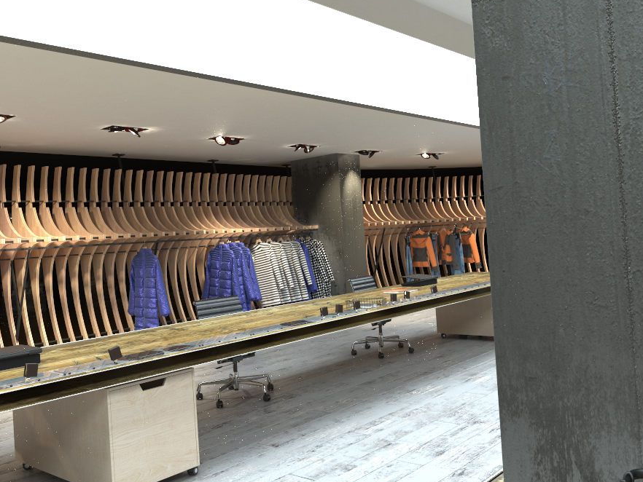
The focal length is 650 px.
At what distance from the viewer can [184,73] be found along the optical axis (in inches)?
174

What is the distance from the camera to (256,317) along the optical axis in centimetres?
509

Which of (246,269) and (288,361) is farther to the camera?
(246,269)

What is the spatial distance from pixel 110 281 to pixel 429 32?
663 centimetres

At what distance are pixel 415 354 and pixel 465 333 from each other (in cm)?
104

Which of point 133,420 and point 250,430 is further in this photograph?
point 250,430

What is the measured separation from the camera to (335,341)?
8.26 m

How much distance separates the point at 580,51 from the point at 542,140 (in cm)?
13

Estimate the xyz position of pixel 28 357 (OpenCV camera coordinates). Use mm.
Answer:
(-1598, 637, 3520)

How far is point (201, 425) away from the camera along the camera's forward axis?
190 inches

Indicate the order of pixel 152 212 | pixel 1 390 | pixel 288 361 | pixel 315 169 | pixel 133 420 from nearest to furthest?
1. pixel 1 390
2. pixel 133 420
3. pixel 288 361
4. pixel 152 212
5. pixel 315 169

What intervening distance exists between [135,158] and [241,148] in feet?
5.79

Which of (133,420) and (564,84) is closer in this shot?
(564,84)

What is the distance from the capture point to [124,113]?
6.74 meters

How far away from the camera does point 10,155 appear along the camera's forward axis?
9883 mm

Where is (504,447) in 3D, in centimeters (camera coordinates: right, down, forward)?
(29, 32, 102)

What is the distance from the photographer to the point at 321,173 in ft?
37.4

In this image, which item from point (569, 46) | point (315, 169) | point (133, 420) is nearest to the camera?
point (569, 46)

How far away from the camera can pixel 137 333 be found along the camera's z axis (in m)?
4.54

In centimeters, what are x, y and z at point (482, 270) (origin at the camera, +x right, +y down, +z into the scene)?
(498, 91, 2003)

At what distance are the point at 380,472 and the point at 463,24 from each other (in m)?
2.97

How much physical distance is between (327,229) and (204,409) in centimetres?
637

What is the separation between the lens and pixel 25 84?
17.6 feet
